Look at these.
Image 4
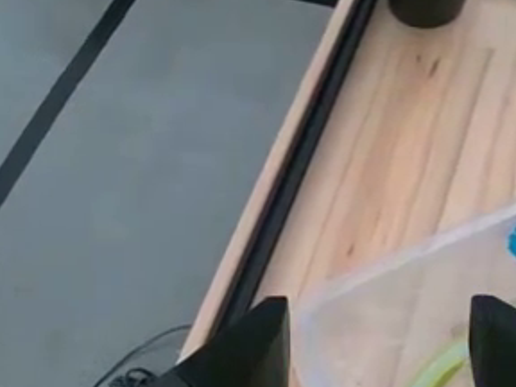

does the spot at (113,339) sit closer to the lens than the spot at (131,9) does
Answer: yes
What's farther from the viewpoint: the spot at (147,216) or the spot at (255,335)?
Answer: the spot at (147,216)
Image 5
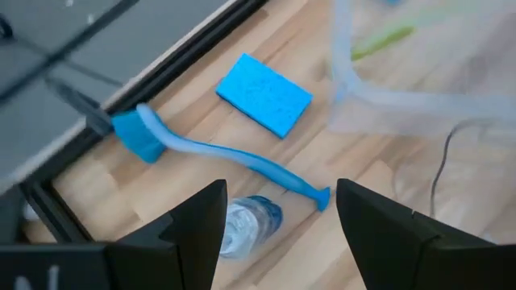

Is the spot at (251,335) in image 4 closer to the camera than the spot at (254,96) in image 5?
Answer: yes
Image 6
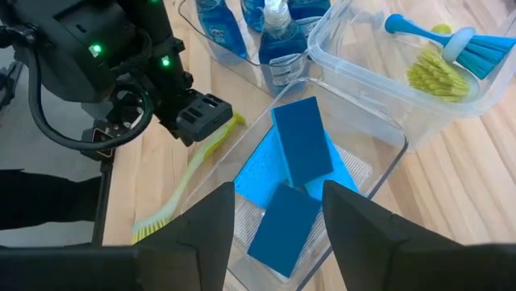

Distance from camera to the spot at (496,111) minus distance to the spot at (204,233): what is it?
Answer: 30 centimeters
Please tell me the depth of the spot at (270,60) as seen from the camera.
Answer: 37 centimeters
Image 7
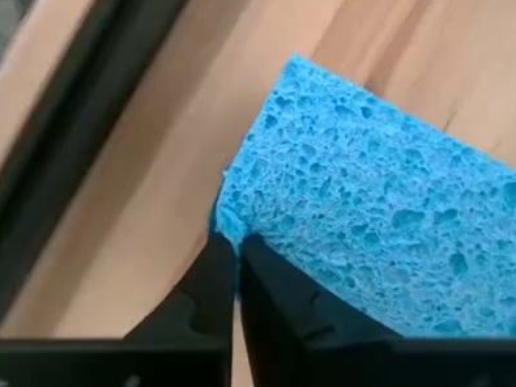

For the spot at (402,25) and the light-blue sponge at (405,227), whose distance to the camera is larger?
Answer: the spot at (402,25)
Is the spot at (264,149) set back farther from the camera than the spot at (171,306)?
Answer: yes
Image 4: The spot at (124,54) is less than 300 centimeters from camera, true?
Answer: yes
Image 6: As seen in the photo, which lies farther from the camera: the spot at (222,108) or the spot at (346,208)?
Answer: the spot at (222,108)
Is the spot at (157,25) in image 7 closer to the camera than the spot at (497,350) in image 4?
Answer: no
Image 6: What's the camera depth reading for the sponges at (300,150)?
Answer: 34 centimeters
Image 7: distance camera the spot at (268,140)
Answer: 11 centimeters
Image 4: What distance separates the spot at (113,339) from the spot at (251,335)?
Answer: 140 centimeters
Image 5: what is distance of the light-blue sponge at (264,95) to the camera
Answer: 32 centimeters
